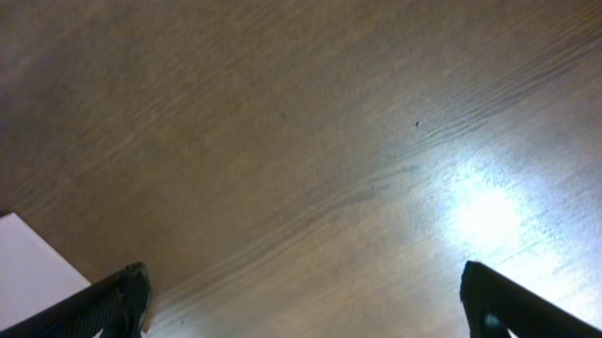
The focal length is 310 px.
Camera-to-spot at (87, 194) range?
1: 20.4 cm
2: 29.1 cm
2
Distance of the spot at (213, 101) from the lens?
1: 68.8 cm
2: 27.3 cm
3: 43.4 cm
2
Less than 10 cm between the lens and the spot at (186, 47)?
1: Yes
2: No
2
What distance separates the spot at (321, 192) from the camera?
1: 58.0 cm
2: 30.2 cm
2
